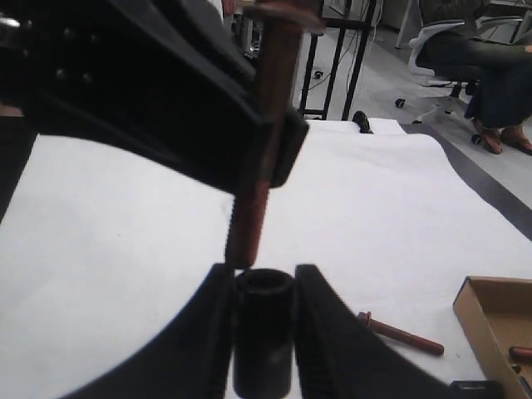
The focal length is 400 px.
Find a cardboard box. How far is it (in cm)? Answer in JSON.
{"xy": [492, 307], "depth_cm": 38.9}
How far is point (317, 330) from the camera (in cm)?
8.4
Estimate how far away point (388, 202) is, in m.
0.54
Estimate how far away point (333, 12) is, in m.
1.97
